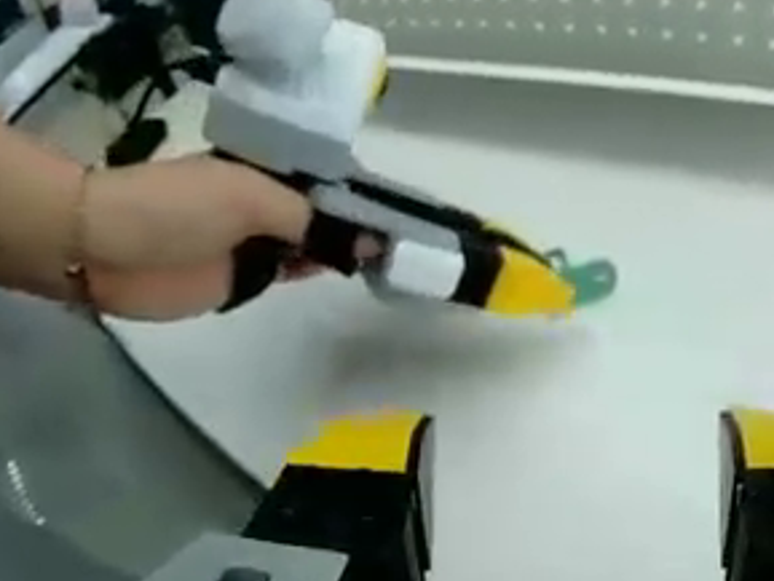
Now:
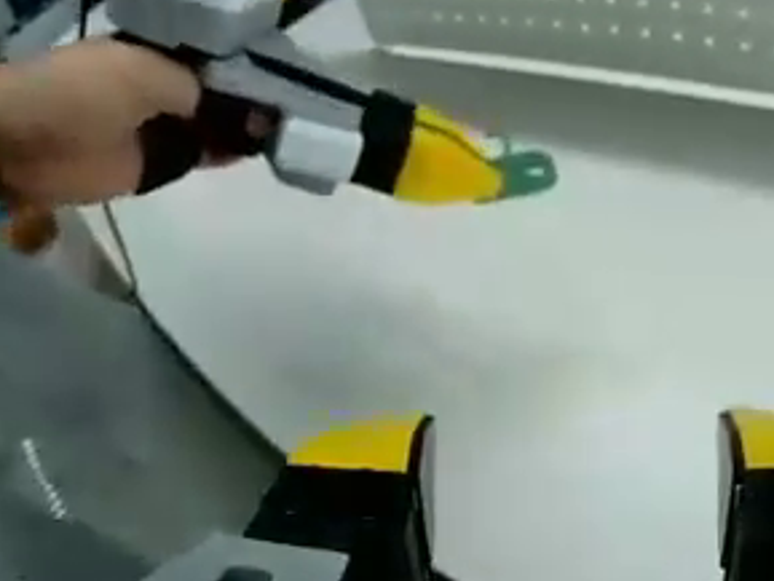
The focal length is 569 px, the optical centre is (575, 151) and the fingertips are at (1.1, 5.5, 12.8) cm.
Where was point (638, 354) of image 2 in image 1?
[625, 355]
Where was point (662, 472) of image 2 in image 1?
[653, 474]
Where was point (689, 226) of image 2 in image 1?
[651, 221]
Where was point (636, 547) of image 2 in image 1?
[624, 550]
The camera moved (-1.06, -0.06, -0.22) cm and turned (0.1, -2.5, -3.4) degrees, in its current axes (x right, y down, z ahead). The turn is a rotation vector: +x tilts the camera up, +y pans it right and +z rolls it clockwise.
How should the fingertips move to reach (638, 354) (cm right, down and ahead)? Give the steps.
In image 1: (625, 355)
Lens distortion: too large to triangulate
Depth: about 27.2 cm
Right of the camera: about 3.2 cm
Down from the camera: about 10.3 cm
From the fingertips = (right, down, depth) - fingertips = (3.2, 10.3, 27.2) - (1.1, 5.5, 12.8) = (2.1, 4.8, 14.4) cm
Is that point where the fingertips would close? no
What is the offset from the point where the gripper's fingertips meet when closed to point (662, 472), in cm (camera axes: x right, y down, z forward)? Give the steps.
In image 1: (653, 474)
Lens distortion: too large to triangulate
Depth: about 22.1 cm
Right of the camera: about 3.9 cm
Down from the camera: about 14.3 cm
From the fingertips = (right, down, depth) - fingertips = (3.9, 14.3, 22.1) - (1.1, 5.5, 12.8) = (2.8, 8.8, 9.3) cm
Is that point where the fingertips would close? no
